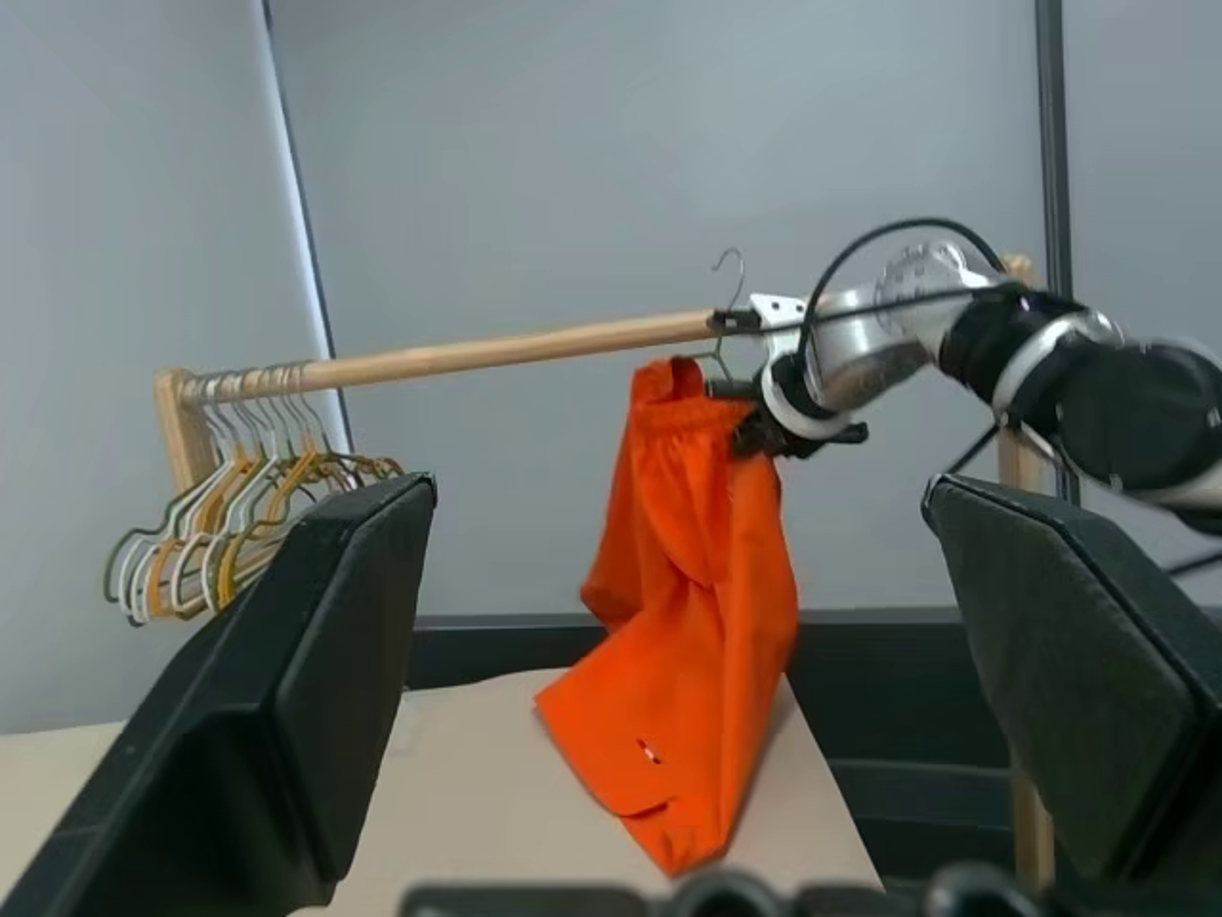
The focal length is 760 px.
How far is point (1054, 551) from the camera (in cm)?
7.6
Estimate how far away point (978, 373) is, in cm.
37.5
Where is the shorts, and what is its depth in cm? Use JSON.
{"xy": [697, 612], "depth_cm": 58.3}
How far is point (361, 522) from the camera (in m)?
0.078
